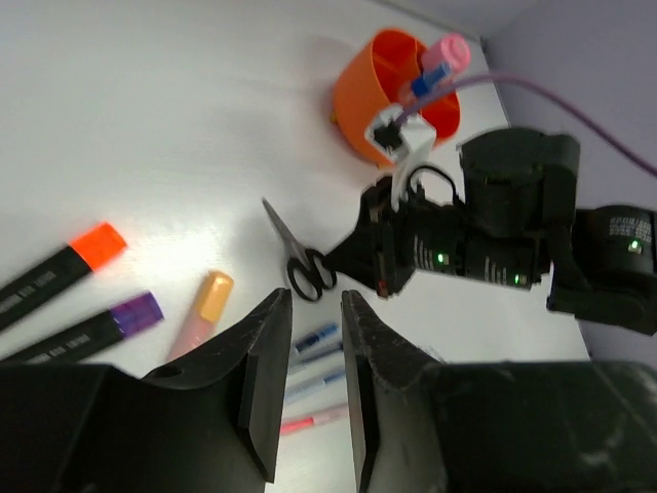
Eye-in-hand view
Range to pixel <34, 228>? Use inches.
11.3

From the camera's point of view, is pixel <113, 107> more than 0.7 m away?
No

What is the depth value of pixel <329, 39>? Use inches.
21.5

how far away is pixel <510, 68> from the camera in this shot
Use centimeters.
84.9

